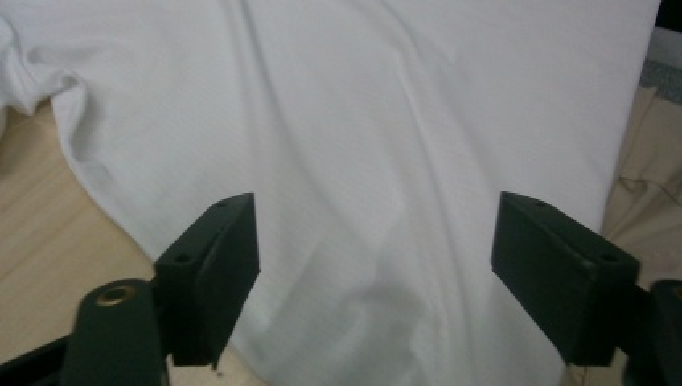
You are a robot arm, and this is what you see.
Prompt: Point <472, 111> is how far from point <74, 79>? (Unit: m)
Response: 0.224 meters

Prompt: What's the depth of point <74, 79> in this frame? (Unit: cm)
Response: 19.8 centimeters

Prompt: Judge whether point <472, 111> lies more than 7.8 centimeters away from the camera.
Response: Yep

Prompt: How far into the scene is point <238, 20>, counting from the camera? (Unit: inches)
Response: 9.0 inches

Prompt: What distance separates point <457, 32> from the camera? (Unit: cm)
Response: 22.7 centimeters

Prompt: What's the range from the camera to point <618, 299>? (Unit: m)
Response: 0.066 meters

